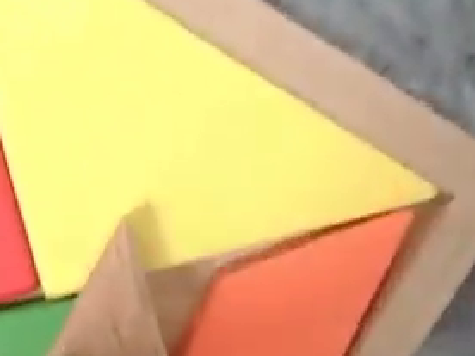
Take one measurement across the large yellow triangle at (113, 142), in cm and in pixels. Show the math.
Real size ≈ 4.5 cm
Endpoints: (36, 264), (186, 30)
Apparent size = √((186 - 36)² + (264 - 30)²) = 278 px
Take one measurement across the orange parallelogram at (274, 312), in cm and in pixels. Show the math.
Real size ≈ 2.6 cm
Endpoints: (213, 278), (347, 352)
Apparent size = √((347 - 213)² + (352 - 278)²) = 153 px
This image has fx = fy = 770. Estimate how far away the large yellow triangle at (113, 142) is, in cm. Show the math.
Depth = focal length · real size / apparent size = 770 · 4.5 / 278 = 12.5 cm
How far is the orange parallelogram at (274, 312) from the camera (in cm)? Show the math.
Depth = focal length · real size / apparent size = 770 · 2.6 / 153 = 13.1 cm
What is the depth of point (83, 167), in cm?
12.5
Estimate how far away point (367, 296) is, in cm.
13.1
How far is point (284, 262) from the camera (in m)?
0.13
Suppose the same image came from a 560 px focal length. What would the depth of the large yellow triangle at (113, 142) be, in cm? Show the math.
Depth = focal length · real size / apparent size = 560 · 4.5 / 278 = 9.1 cm
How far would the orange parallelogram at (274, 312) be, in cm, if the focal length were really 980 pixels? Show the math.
Depth = focal length · real size / apparent size = 980 · 2.6 / 153 = 16.7 cm
